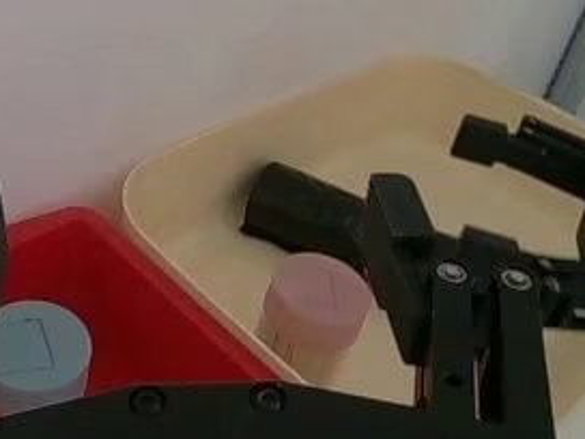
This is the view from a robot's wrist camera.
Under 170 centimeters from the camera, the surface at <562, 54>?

yes

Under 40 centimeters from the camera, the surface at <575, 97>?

no

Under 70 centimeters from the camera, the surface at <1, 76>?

yes

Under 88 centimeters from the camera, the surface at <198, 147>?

yes

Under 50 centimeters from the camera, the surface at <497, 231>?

no

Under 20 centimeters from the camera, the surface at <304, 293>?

no

